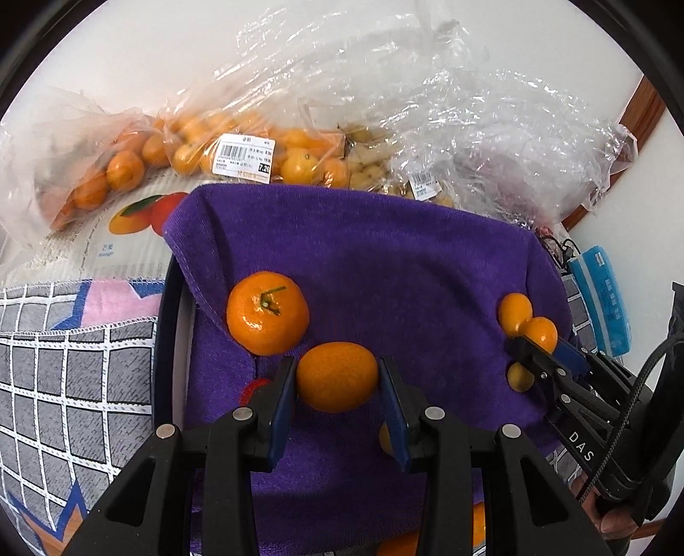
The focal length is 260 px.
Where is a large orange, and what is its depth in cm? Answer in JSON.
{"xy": [267, 309], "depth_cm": 11.5}
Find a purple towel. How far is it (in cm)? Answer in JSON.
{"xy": [409, 280], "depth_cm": 18.8}
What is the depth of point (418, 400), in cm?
8.5
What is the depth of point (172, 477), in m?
0.05
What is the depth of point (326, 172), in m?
0.20
